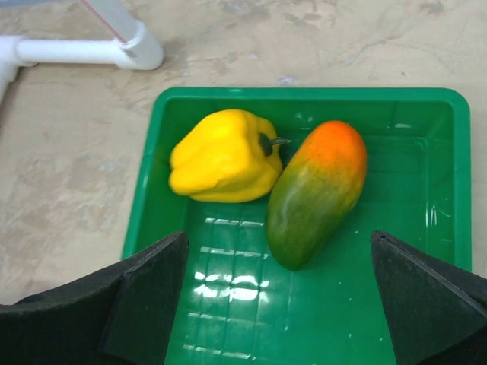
If the food at (316, 190) were exchanged with the yellow pepper at (224, 159), would the food at (316, 190) have to travel rightward in the camera's view?
[1] no
[2] yes
1
Starting at the yellow pepper at (224, 159) in the picture, which direction, right or left, leads horizontally to the food at (316, 190)?
[1] right
[2] left
1
